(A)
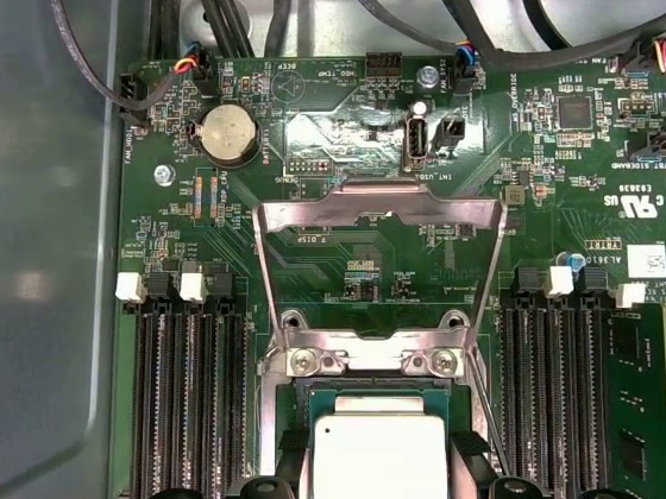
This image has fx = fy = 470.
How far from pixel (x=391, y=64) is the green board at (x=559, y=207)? ~7.8 cm.
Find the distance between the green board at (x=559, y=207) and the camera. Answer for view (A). ~16.1 cm.
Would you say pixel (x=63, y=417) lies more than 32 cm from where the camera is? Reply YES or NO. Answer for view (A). NO.
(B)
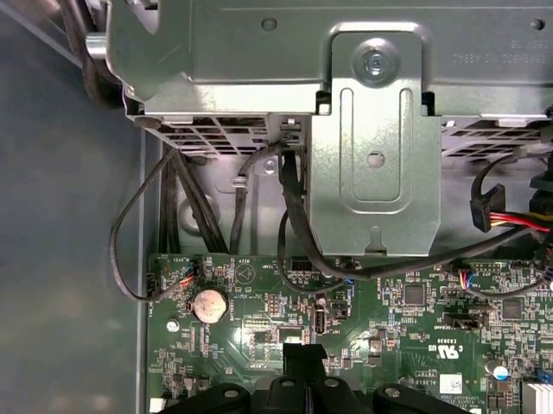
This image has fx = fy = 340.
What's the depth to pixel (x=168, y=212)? ~22.5 cm.
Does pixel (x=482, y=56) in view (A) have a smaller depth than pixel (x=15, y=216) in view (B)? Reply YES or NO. NO.
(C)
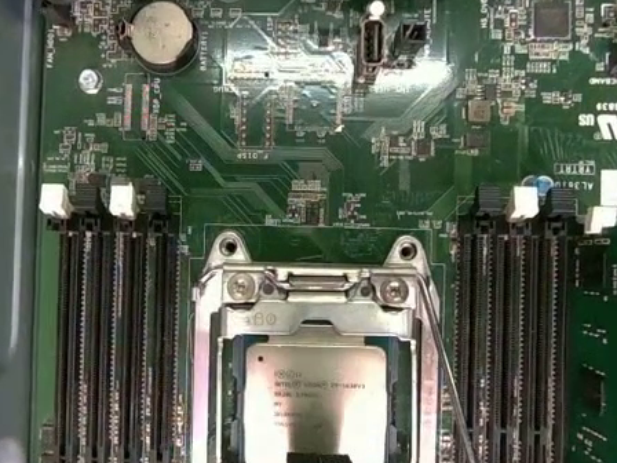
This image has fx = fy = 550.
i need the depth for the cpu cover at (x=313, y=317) ~16.4 cm.
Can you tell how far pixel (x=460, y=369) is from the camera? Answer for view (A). ~15.3 cm.
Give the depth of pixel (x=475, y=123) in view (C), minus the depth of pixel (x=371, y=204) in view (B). 4.8 cm.
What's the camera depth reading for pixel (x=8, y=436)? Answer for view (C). ~15.9 cm.
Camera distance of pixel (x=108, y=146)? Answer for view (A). ~16.7 cm.
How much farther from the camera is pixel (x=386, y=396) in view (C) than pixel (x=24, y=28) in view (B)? 4.7 cm.
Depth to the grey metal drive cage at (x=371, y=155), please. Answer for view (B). ~12.7 cm.
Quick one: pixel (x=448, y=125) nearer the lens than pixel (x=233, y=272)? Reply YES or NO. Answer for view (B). YES.
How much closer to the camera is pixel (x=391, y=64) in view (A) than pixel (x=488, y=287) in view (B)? 3.7 cm.
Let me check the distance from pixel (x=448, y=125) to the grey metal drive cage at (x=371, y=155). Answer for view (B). ~3.7 cm.
